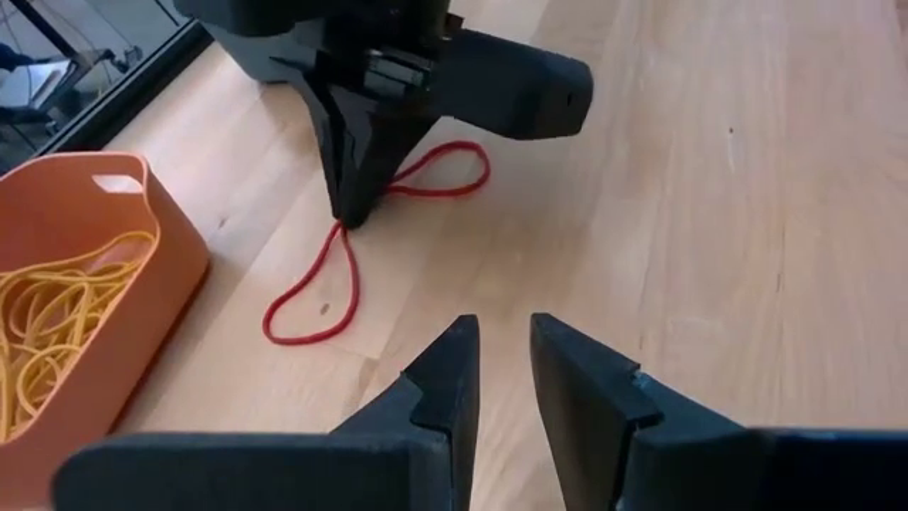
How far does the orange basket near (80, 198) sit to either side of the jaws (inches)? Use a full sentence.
Taken left-right from the claw, the orange basket near (80, 198) is located 8.3 in left.
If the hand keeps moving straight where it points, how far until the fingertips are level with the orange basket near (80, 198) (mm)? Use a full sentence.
The remaining forward travel before the fingers are even with the orange basket near (80, 198) is 142 mm.
